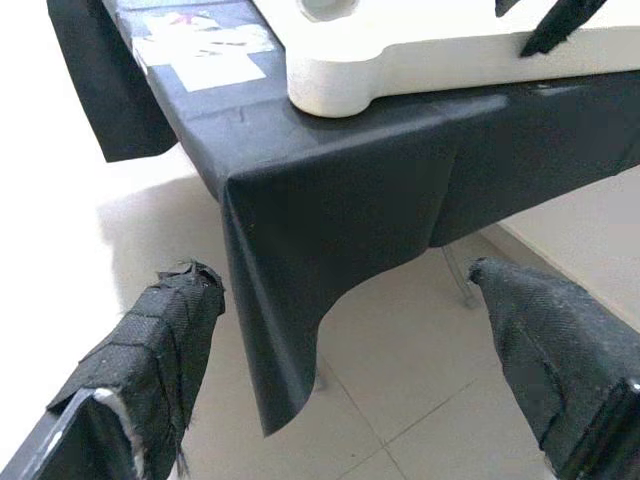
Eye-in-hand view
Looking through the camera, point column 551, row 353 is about 7.2 cm away.
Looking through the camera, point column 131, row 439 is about 6.3 cm away.
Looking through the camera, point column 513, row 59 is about 26.5 cm away.
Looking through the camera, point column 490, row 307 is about 9.7 cm away.
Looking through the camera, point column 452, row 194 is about 30.5 cm away.
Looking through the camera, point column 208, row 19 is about 36.1 cm away.
